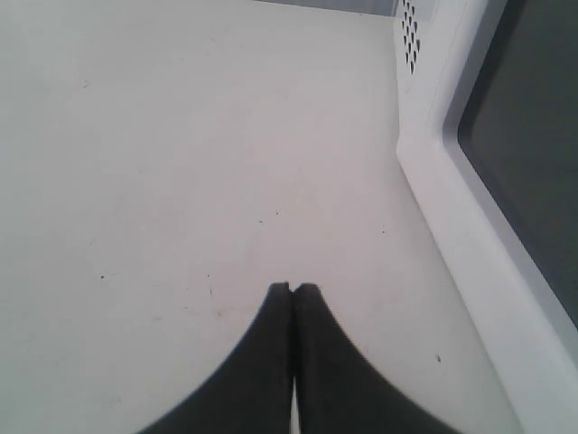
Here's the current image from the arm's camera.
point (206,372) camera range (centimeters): 23.4
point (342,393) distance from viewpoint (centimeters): 6.9
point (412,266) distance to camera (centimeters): 30.5
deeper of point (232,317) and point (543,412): point (232,317)
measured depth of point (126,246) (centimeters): 29.6
